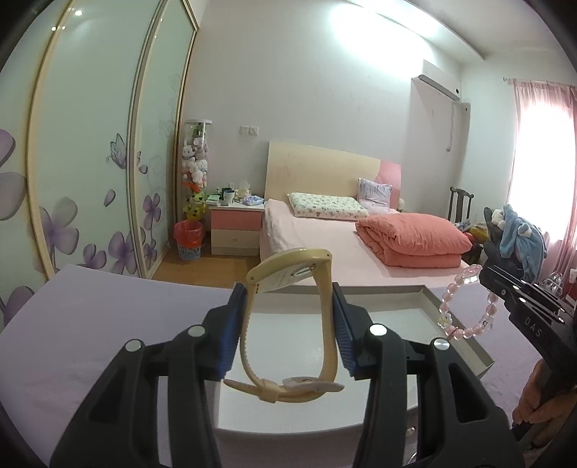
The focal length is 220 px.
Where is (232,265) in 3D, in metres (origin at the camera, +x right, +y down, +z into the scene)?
(-0.456, 0.255, 1.787)

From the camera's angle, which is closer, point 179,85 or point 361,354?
point 361,354

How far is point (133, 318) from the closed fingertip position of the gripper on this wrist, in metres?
0.24

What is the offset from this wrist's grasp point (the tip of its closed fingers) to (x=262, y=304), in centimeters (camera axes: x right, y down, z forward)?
(-3.6, 6.3, 17.2)

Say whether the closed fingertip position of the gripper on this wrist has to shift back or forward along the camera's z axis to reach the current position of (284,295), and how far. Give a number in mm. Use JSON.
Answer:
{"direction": "forward", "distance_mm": 179}

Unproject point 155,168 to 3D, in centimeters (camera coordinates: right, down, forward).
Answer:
(-100.6, -50.7, 142.0)

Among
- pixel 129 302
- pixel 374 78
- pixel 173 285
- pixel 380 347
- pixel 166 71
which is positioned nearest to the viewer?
pixel 380 347

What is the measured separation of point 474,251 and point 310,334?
2.50 meters

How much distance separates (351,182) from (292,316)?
205.7 centimetres

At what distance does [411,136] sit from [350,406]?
107.83 inches

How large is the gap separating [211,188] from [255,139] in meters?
0.64

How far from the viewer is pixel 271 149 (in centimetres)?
192.9

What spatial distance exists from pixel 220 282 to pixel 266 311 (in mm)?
1367

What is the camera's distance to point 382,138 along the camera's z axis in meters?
2.09

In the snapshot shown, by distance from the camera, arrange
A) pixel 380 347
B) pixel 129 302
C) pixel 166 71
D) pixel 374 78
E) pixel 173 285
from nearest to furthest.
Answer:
pixel 380 347 → pixel 129 302 → pixel 173 285 → pixel 166 71 → pixel 374 78

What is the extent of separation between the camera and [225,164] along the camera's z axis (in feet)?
6.46

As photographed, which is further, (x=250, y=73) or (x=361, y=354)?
(x=250, y=73)

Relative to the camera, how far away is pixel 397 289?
13.19 inches

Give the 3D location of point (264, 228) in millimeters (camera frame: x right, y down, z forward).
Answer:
(-176, -46, 1686)

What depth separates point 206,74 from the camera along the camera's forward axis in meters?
1.60

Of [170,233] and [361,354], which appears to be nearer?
[361,354]

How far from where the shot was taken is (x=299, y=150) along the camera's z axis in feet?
6.47

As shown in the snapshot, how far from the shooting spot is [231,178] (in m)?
2.02

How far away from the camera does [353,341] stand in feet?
0.23

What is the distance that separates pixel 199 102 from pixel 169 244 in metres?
1.39

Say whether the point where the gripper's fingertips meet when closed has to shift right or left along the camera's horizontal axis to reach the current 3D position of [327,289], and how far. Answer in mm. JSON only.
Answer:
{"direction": "right", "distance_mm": 20}

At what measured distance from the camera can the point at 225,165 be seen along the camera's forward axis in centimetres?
197.3
